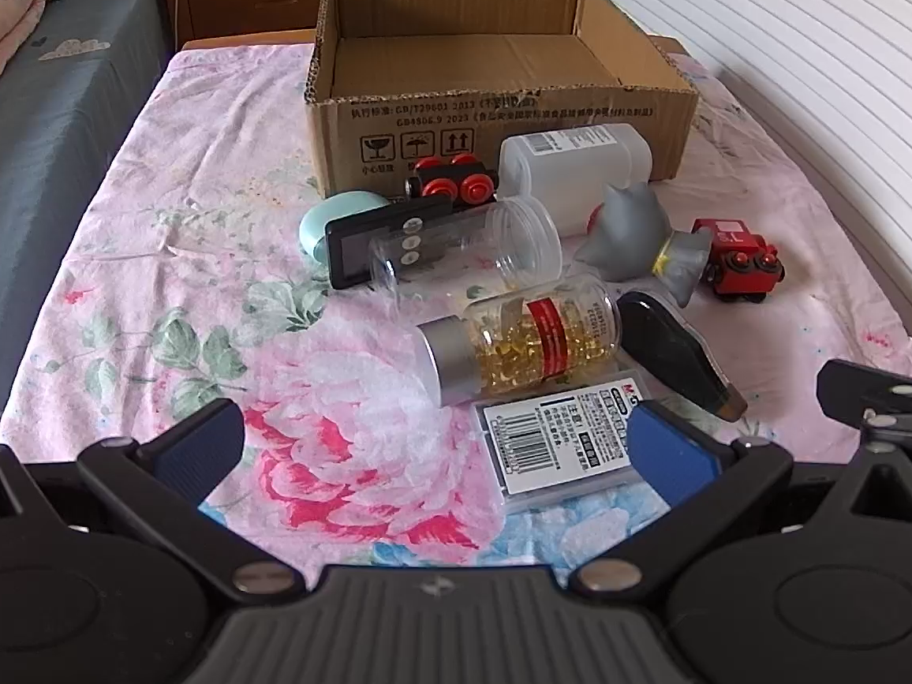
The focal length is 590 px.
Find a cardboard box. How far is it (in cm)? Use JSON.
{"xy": [424, 69], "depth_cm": 48.2}
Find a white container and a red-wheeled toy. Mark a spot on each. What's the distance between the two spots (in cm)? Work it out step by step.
White container: pixel (568, 168), depth ≈ 31.9 cm
Red-wheeled toy: pixel (463, 178), depth ≈ 32.3 cm
Offset in the image plane ≈ 5.9 cm
Depth offset = 32.3 - 31.9 = 0.4 cm
Straight-line distance = sqrt(offset in the image plane^2 + depth offset^2) = sqrt(5.9^2 + 0.4^2) = 5.9 cm
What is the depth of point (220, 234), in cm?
35.2
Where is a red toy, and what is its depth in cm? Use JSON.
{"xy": [743, 267], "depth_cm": 30.7}
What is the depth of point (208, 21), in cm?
113.3
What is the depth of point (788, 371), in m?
0.285
